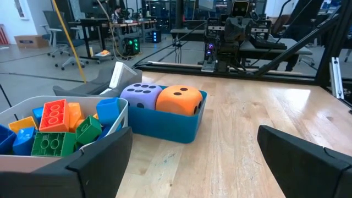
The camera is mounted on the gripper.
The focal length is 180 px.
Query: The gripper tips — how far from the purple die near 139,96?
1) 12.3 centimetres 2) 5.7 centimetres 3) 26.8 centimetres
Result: 3
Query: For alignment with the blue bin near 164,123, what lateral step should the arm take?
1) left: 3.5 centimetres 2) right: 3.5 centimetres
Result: 1
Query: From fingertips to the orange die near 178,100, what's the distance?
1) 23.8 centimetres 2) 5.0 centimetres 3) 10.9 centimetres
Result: 1
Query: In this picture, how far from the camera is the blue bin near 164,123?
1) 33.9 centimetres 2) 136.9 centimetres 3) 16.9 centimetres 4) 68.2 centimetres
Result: 1
